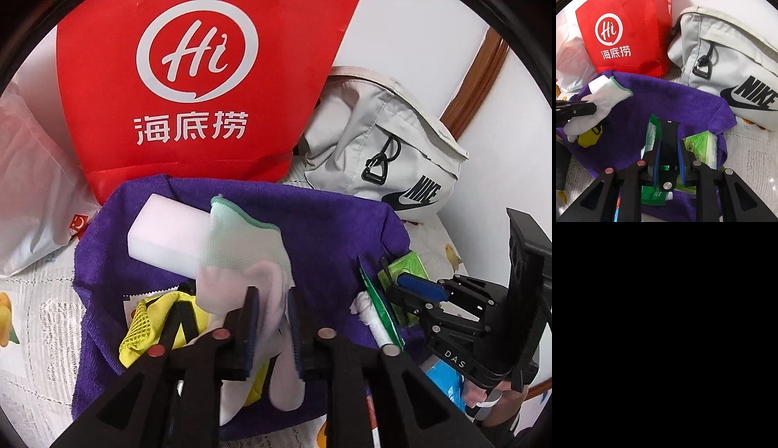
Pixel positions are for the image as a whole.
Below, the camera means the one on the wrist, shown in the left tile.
Straight-line distance, the single white glove at pixel x=241, y=262 to point x=227, y=233: 2.5 centimetres.
The distance from the camera to point x=367, y=72 is 15.0 centimetres.
The scene depth at point x=227, y=233 is 14.4 centimetres.
Taking the single white glove at pixel x=241, y=262 as the reference, point x=419, y=116 is farther away by 4.0 centimetres.
Point x=242, y=111 has a depth from the camera of 15.1 centimetres.
From point x=169, y=132 to point x=109, y=220 it is 8.9 centimetres.
